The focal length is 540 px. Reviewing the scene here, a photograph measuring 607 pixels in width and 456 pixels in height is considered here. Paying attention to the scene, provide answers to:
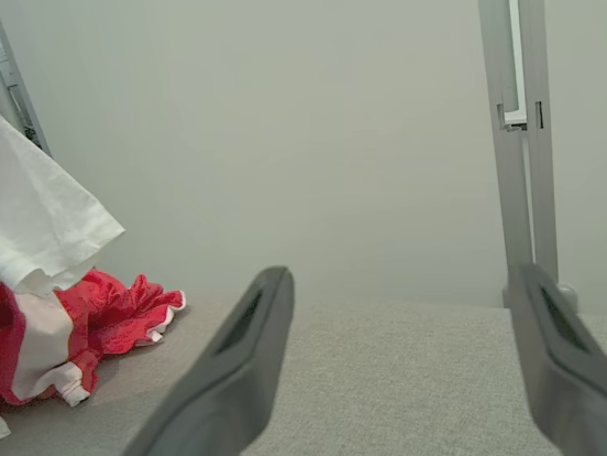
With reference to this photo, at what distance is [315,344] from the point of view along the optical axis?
488 millimetres

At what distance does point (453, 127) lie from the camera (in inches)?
29.28

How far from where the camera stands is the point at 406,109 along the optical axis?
2.541 ft

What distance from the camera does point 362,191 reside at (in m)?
0.87

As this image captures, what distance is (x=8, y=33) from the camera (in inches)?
47.54

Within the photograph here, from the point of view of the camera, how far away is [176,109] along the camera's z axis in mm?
1024

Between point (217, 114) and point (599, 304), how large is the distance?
0.69m

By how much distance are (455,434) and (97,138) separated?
1034 millimetres

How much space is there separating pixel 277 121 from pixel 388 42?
23.9 cm

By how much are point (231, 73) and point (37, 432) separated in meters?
0.63

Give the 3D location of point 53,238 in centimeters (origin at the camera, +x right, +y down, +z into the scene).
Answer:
(-17.4, 0.8, 41.1)

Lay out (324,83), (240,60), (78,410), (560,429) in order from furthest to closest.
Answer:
(240,60) → (324,83) → (78,410) → (560,429)

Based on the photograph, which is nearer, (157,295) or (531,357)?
(531,357)

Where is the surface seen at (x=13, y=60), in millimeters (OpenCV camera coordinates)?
(-600, -352, 1228)

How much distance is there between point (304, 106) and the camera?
87.0cm

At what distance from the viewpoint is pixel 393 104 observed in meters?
0.78

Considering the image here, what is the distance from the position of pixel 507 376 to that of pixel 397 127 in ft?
1.61

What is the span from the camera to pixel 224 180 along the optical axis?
3.361ft

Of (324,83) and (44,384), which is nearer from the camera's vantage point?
(44,384)

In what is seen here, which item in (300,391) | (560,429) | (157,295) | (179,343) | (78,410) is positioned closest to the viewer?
(560,429)

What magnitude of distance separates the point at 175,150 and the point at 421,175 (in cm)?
49.7

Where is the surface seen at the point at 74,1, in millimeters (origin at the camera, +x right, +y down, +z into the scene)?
(-415, -416, 1064)

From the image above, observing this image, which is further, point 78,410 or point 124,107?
point 124,107
